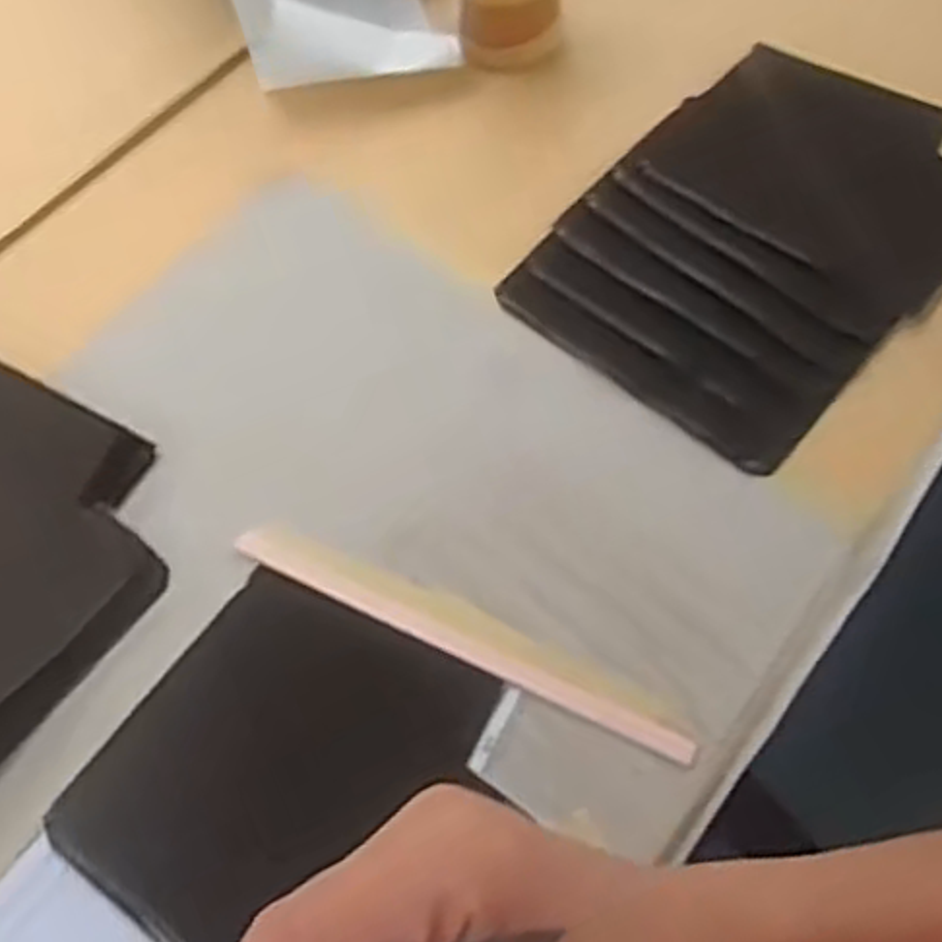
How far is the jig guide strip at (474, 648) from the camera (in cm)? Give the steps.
Edge pixels: (247, 531), (698, 749)
Physical size ≈ 21.5 cm
Apparent size = sqrt((698 - 247)^2 + (749 - 531)^2) = 501 px
Focal length ≈ 1180 px
Depth = focal length * physical size / apparent size = 1180 * 21.5 / 501 = 50.6 cm
